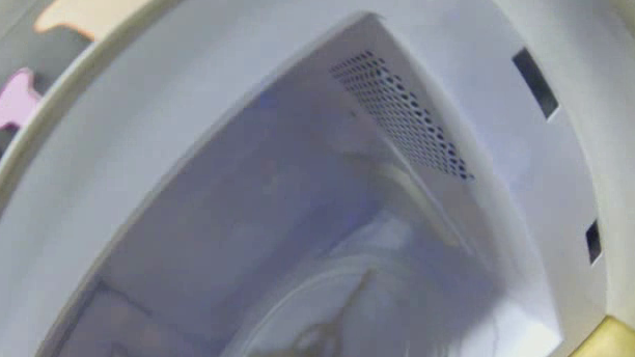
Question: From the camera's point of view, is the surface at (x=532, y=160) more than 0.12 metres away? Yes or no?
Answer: No.

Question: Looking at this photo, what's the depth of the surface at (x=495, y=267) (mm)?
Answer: 149

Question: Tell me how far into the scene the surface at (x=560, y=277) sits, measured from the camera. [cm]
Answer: 10

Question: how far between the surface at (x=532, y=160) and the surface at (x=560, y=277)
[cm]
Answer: 6

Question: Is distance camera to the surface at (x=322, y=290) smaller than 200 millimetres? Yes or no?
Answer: No.

